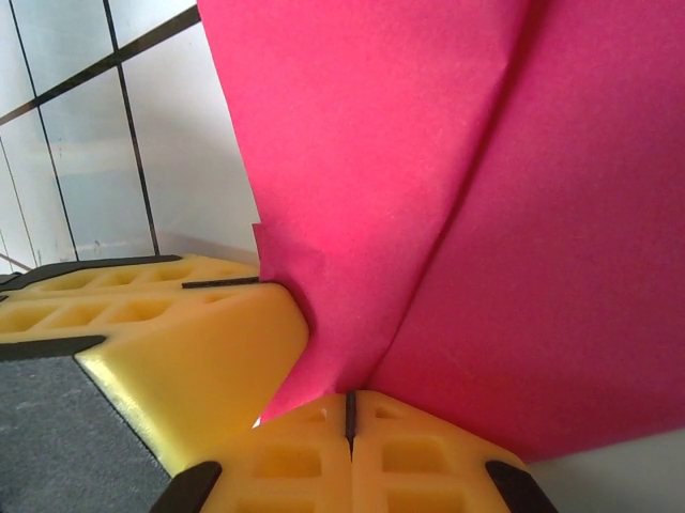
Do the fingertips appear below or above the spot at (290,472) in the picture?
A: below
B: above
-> B: above
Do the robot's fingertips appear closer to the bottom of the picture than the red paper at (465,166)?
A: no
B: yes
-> B: yes
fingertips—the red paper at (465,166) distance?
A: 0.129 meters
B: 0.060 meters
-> B: 0.060 meters
